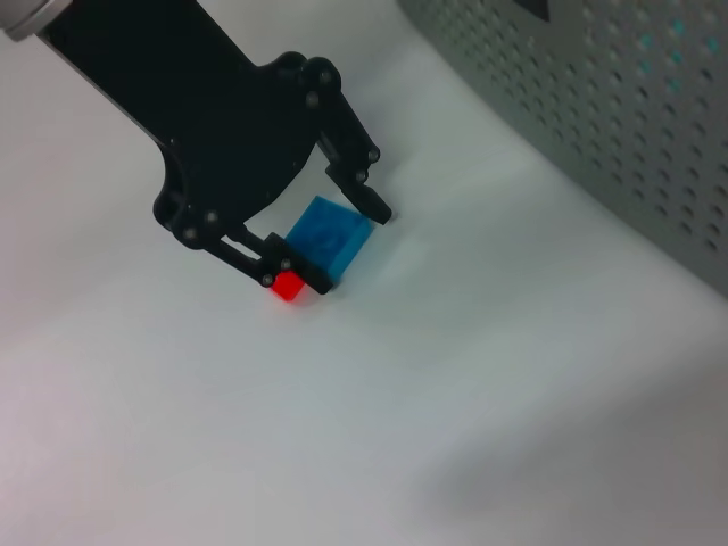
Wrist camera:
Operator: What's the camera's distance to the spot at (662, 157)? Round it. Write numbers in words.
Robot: twenty-two centimetres
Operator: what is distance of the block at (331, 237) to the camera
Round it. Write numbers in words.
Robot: thirty-two centimetres
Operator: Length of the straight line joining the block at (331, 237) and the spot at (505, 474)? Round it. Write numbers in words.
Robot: thirteen centimetres
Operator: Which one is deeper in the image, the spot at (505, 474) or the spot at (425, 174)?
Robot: the spot at (425, 174)
